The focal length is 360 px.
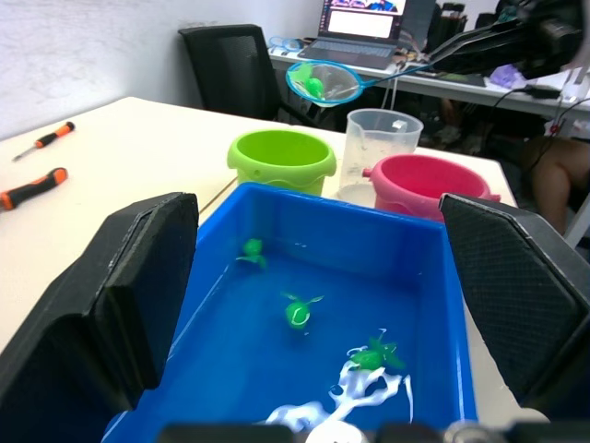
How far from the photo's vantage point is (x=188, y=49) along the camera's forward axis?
921 mm

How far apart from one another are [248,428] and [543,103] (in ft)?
4.193

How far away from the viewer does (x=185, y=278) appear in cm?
8.8

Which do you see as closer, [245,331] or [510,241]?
[510,241]

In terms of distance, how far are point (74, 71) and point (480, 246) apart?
32.32 inches

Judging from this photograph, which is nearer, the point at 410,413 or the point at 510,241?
the point at 510,241

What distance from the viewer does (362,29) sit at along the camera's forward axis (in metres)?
1.413

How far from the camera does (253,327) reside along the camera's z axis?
0.892 ft

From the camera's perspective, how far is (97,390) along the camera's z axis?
0.060 m

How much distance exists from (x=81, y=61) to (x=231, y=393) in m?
0.734

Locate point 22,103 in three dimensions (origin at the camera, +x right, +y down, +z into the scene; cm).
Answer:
(-46.6, -20.1, 61.0)

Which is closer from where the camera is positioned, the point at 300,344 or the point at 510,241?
the point at 510,241

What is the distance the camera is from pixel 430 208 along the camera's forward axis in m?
0.311

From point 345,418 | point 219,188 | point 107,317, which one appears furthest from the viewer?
point 219,188

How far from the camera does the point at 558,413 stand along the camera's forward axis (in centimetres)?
6.0

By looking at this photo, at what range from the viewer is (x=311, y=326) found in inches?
10.82

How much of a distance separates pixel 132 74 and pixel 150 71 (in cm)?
5.6

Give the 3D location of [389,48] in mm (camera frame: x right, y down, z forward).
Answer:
(374, -680, 1409)

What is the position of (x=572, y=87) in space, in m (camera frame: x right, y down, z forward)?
(0.835, -0.402, 1.063)

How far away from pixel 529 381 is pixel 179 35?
1.041 meters

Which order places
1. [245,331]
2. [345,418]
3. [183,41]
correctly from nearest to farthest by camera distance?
1. [345,418]
2. [245,331]
3. [183,41]

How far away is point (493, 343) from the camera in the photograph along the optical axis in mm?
75

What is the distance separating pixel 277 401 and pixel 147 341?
7.31 inches
